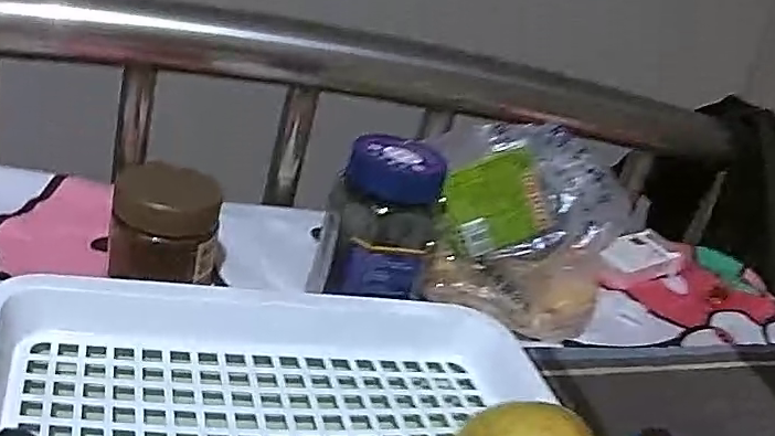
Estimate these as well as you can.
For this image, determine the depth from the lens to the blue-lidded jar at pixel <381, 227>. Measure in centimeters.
Approximately 41.1 cm.
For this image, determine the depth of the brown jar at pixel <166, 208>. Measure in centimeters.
Approximately 40.3 cm.
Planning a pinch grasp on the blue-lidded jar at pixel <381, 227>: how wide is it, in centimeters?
Close to 7.0 cm.
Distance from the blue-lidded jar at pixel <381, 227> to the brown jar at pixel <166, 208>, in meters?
0.131 m or so.
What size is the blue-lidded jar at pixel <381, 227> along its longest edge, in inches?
around 4.0 in
